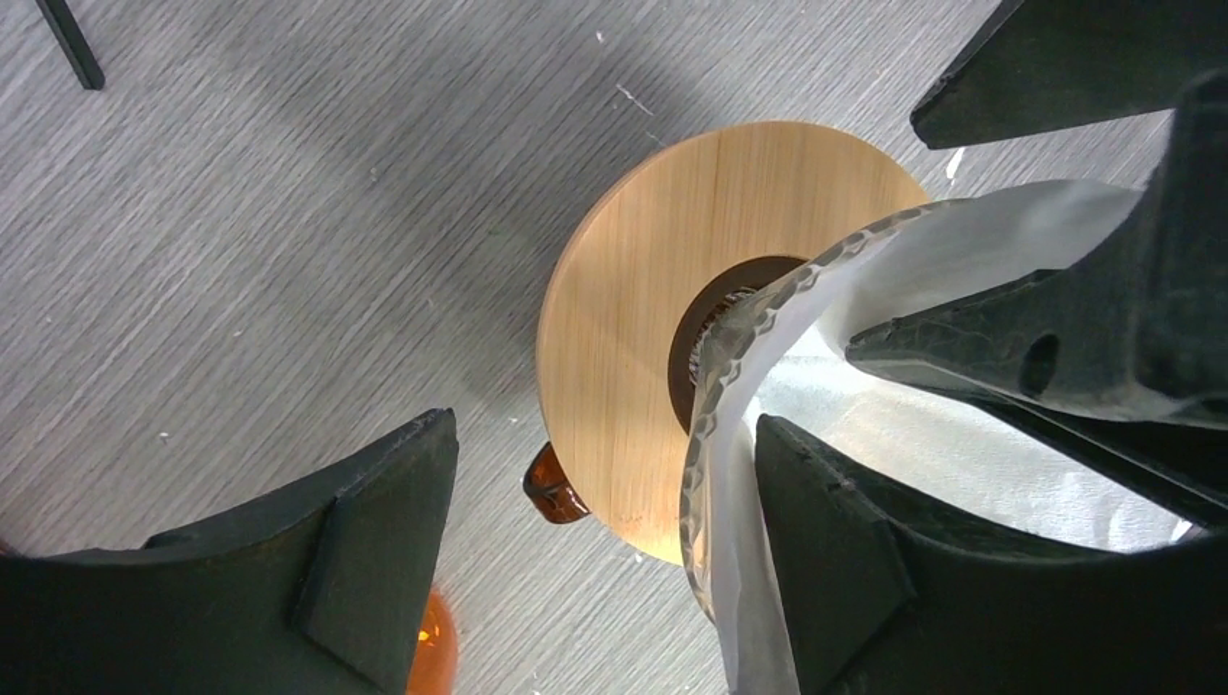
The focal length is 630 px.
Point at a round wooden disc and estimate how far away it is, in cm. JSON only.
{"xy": [765, 188], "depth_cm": 15.1}
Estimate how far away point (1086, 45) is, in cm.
11.9
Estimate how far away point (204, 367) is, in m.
0.216
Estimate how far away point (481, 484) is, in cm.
25.1
